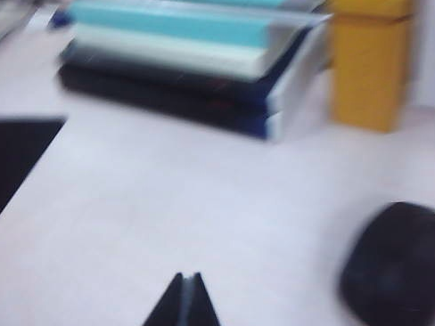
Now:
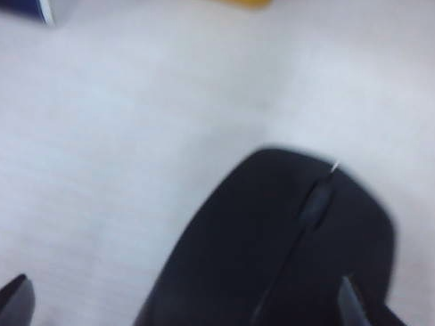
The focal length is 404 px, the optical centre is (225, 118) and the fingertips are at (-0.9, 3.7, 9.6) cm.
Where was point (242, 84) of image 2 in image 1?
[378, 171]
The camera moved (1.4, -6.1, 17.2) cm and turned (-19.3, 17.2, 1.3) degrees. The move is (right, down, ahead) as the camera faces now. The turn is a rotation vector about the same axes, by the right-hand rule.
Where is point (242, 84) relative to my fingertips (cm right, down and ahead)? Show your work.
Same point in image 1: (378, 171)
Lens distortion: small
With the camera's turn undone = (378, 171) rotated by (19.3, -17.2, -1.3) degrees = (250, 31)
Parallax in y = 31 - 84 = -53 px
Pixels from centre = 31 - 118 = -87 px
Depth = (focal length * move down - pixels from centre * move ahead) / parallax = (404 * (-6.1) - (-87) * 17.2) / (-53) = (-2464.4 - (-1496.4)) / (-53) = -968 / (-53) = 18.3 cm
Right of the camera = (x - centre x) * depth / focal length = (242 - 225) * 18.3 / 404 = 0.8 cm
Down from the camera = (y - centre y) * depth / focal length = (84 - 118) * 18.3 / 404 = -1.5 cm
From the fingertips = (right, down, depth) - fingertips = (0.8, -1.5, 18.3) - (-0.9, 3.7, 9.6) = (1.7, -5.2, 8.7) cm
Would the fingertips close on that exact spot? no
